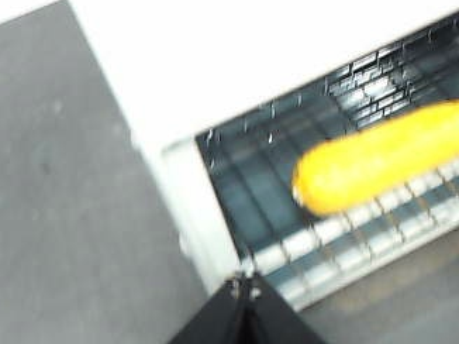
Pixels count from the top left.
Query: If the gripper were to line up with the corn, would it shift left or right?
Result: right
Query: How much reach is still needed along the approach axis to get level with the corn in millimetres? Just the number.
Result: 267
